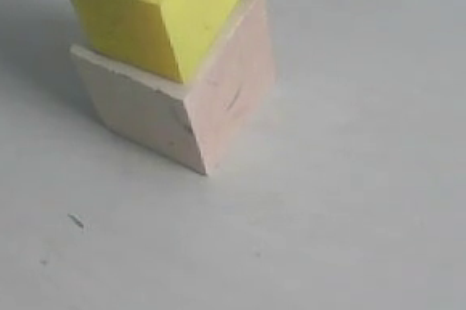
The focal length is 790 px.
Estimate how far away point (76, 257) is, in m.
0.477
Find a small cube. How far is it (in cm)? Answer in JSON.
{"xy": [188, 121], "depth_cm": 42.7}
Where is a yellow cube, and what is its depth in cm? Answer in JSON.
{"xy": [164, 31], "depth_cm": 37.7}
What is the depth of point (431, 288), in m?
0.418
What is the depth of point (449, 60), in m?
0.472
